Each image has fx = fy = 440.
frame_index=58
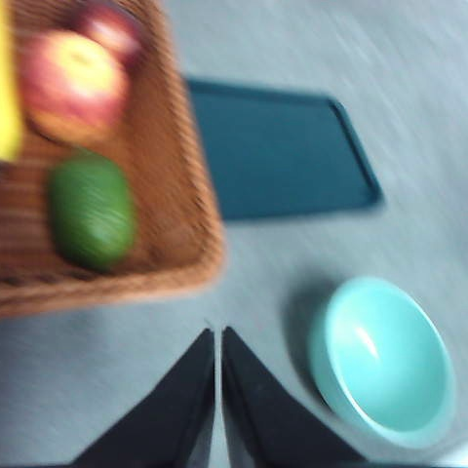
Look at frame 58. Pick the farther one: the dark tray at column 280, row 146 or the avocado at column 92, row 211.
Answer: the dark tray
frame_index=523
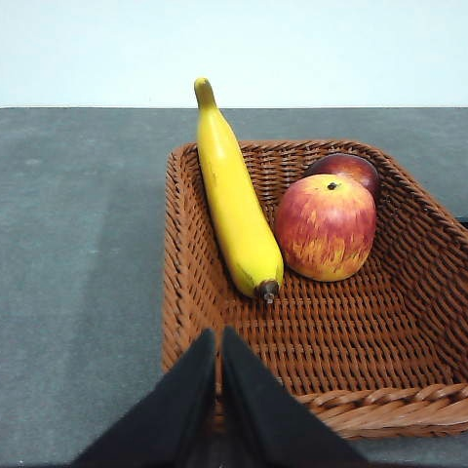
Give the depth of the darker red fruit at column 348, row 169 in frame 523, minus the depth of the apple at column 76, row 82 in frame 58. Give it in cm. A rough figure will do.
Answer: 6 centimeters
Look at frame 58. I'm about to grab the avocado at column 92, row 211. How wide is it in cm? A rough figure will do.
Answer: 5 centimeters
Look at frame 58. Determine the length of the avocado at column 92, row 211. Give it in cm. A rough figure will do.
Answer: 8 centimeters
